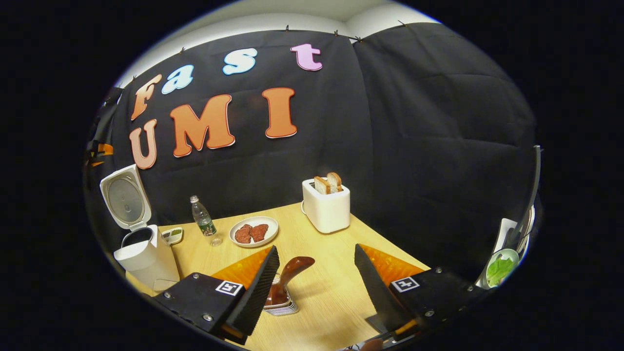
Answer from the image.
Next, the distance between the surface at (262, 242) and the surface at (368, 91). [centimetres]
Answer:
104.6
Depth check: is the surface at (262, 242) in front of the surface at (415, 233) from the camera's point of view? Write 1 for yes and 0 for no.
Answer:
1
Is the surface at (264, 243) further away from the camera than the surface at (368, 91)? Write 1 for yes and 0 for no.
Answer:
0
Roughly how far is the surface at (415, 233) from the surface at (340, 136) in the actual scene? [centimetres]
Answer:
75.4
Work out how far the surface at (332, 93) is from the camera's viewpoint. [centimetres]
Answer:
74.2
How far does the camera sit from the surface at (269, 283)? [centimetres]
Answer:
10.0
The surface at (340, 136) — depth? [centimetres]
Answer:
82.6
